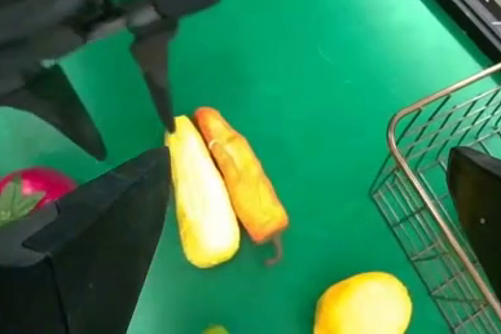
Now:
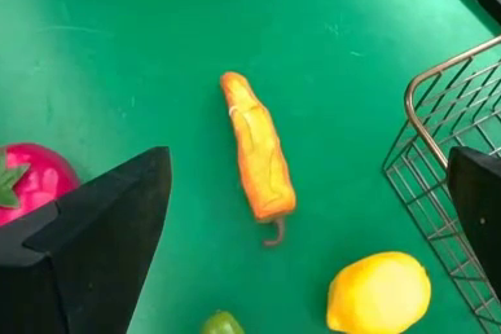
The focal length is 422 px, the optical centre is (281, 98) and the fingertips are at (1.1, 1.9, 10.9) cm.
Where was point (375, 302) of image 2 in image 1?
[361, 317]
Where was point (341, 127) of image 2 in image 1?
[330, 153]
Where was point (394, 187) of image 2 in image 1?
[380, 209]
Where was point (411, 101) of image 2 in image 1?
[392, 134]
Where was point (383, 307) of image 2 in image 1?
[367, 322]
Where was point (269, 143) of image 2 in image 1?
[254, 170]
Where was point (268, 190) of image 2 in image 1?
[261, 214]
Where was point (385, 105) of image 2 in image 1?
[372, 133]
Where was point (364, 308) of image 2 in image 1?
[349, 323]
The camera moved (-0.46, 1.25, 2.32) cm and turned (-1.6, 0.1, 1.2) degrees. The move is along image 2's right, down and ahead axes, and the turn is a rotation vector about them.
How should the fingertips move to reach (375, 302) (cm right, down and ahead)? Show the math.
Match in image 1: (361, 317)
Lens distortion: small, but the point shifts too little to triangulate reliably
Depth by eye ≈ 25.0 cm
Right of the camera ≈ 5.7 cm
Down from the camera ≈ 12.2 cm
From the fingertips = (right, down, depth) - fingertips = (5.7, 12.2, 25.0) - (1.1, 1.9, 10.9) = (4.6, 10.3, 14.1) cm
Between the fingers? no
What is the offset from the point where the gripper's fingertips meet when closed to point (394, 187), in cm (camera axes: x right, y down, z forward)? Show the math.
Match in image 1: (380, 209)
Lens distortion: small
With the camera's turn undone = (380, 209) rotated by (1.6, -0.1, -1.2) degrees = (381, 194)
Parallax in x = 381 - 394 = -13 px
Pixels from centre = 381 - 281 = 100 px
Depth = (focal length · move right - pixels from centre · move ahead) / parallax = (422 · (-0.46) - 100 · 2.32) / (-13) = (-194.12 - 232) / (-13) = -426.12 / (-13) = 32.8 cm
Right of the camera = (x - centre x) · depth / focal length = (394 - 281) · 32.8 / 422 = 8.8 cm
Down from the camera = (y - centre y) · depth / focal length = (187 - 98) · 32.8 / 422 = 6.9 cm
From the fingertips = (right, down, depth) - fingertips = (8.8, 6.9, 32.8) - (1.1, 1.9, 10.9) = (7.7, 5.0, 21.9) cm
Between the fingers? no
